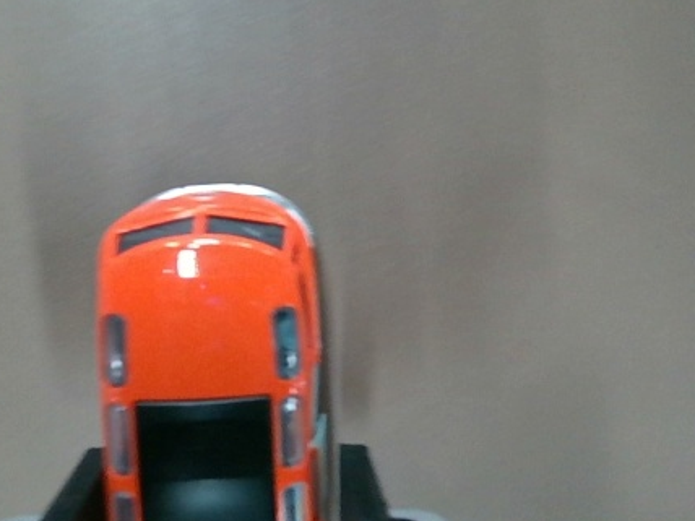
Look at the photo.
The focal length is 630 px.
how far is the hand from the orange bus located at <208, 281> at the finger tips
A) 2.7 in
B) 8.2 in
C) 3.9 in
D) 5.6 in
A

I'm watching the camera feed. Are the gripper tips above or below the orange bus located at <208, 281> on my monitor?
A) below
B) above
A

